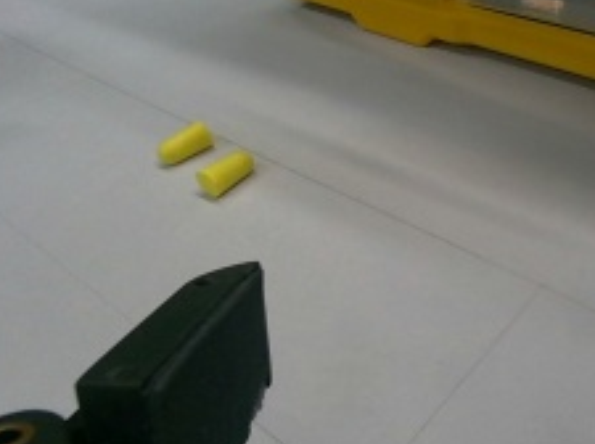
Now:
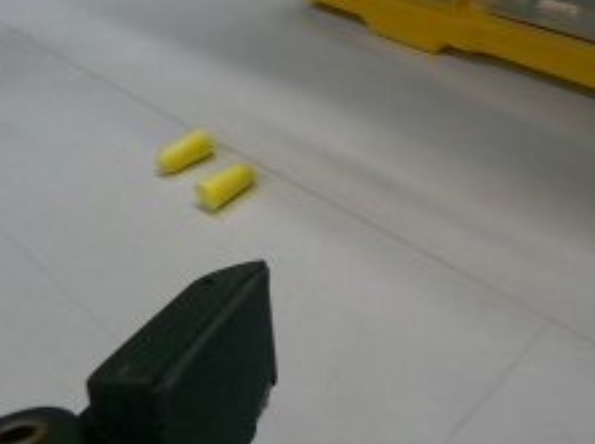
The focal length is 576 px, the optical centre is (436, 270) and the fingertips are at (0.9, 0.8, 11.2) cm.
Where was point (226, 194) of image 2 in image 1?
[228, 182]
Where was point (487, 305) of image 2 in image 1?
[480, 275]
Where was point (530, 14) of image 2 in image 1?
[514, 6]
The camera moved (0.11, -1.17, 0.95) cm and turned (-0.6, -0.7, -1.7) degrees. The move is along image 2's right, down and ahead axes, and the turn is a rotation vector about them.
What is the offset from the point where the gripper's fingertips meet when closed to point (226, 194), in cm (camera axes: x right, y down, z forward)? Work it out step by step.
In image 1: (228, 182)
Lens distortion: small
Corrected for the turn = (228, 182) rotated by (0.6, 0.7, 1.7) degrees = (238, 170)
Shift in y = 170 - 194 = -24 px
Pixels from centre = 170 - 270 = -100 px
Depth = (focal length * move down - pixels from centre * move ahead) / shift = (576 * (-1.17) - (-100) * 0.95) / (-24) = (-673.92 - (-95)) / (-24) = -578.92 / (-24) = 24.1 cm
Right of the camera = (x - centre x) * depth / focal length = (226 - 436) * 24.1 / 576 = -8.8 cm
Down from the camera = (y - centre y) * depth / focal length = (194 - 270) * 24.1 / 576 = -3.2 cm
From the fingertips = (right, down, depth) - fingertips = (-8.8, -3.2, 24.1) - (0.9, 0.8, 11.2) = (-9.7, -4.0, 12.9) cm
Between the fingers? no
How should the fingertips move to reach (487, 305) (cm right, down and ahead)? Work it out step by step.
In image 1: (480, 275)
Lens distortion: small
Corrected for the turn = (480, 275) rotated by (0.6, 0.7, 1.7) degrees = (487, 270)
Shift in y = 270 - 305 = -35 px
Pixels from centre = 270 - 270 = 0 px
Depth = (focal length * move down - pixels from centre * move ahead) / shift = (576 * (-1.17) - 0 * 0.95) / (-35) = (-673.92 - 0) / (-35) = -673.92 / (-35) = 19.3 cm
Right of the camera = (x - centre x) * depth / focal length = (487 - 436) * 19.3 / 576 = 1.7 cm
Down from the camera = (y - centre y) * depth / focal length = (305 - 270) * 19.3 / 576 = 1.2 cm
From the fingertips = (right, down, depth) - fingertips = (1.7, 1.2, 19.3) - (0.9, 0.8, 11.2) = (0.8, 0.4, 8.1) cm
Between the fingers? no
